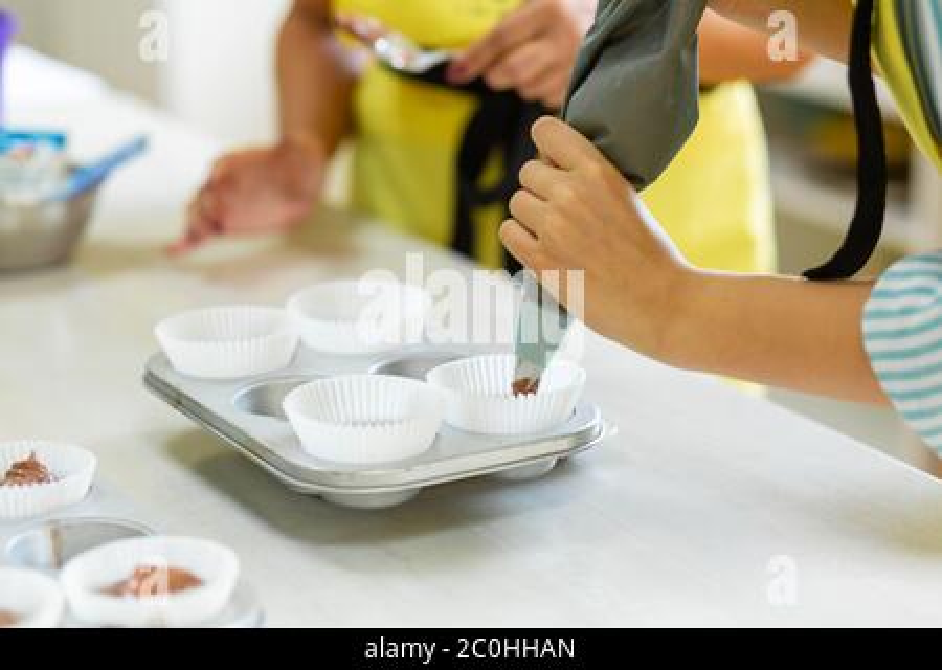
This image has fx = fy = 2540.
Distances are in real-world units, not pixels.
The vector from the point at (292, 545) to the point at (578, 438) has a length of 0.15 metres.
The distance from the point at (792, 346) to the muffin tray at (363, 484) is 0.21 metres.
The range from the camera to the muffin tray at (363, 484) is 1.22 metres.
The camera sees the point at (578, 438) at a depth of 1.27 metres.
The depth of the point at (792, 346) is 1.21 metres.
